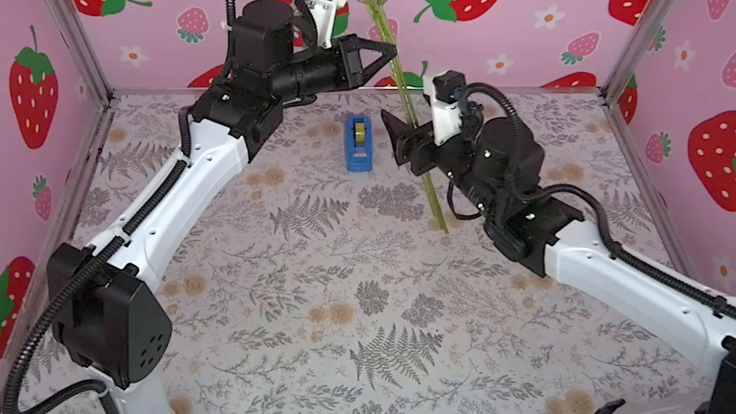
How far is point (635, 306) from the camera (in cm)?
50.3
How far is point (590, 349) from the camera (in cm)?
86.4
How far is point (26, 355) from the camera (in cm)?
38.7
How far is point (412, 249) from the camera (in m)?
0.981
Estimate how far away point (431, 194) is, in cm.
79.4
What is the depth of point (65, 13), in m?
1.064
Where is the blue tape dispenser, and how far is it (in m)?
(360, 129), 1.085 m
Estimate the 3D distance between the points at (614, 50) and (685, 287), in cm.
83.8
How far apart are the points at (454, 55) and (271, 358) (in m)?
0.740
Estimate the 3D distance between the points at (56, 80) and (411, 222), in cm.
76.4
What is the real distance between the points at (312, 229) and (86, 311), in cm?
54.4
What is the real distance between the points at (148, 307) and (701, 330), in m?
0.475
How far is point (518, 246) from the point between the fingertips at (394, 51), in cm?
29.4
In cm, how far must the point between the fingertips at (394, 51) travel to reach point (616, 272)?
37.0
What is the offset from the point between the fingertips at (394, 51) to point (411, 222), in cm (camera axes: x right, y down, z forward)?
6.9, 27.4, 30.3
